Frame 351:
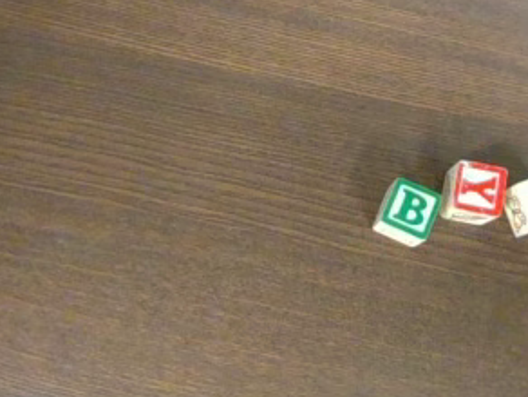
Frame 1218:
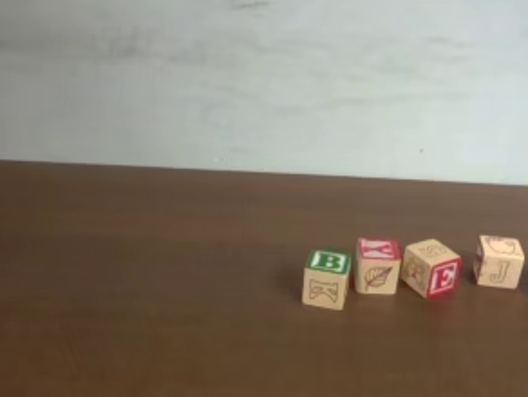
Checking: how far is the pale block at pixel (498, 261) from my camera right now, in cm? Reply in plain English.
About 43.5 cm.
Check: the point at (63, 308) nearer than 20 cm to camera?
No
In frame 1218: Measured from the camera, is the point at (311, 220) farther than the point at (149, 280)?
Yes
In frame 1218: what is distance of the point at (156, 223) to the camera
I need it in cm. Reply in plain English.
Somewhere near 53.1 cm.
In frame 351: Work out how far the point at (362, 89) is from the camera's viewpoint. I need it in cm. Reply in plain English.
About 39.7 cm from the camera.
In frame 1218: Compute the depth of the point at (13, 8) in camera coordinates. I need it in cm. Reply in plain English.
58.6 cm, roughly.
